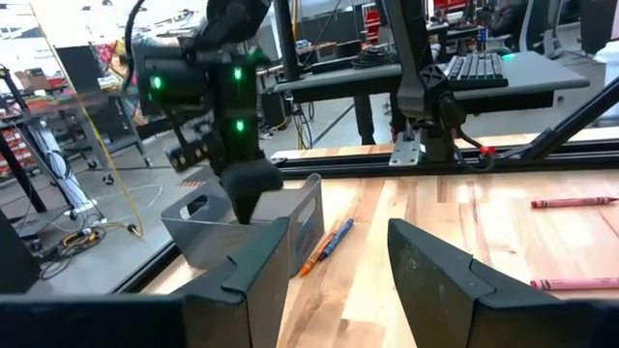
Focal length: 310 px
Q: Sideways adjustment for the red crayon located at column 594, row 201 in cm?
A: right: 33.9
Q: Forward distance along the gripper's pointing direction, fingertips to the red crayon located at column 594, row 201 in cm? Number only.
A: 25.6
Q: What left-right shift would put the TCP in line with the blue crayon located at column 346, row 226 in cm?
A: right: 3.7
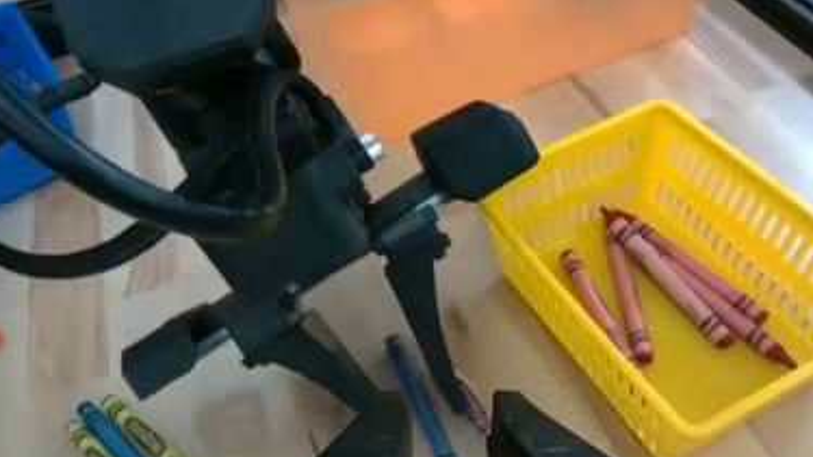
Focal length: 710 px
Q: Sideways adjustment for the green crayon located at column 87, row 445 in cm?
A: left: 15.1
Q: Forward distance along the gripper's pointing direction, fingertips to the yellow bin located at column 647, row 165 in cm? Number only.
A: 26.4
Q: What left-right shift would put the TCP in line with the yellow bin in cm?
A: right: 11.7
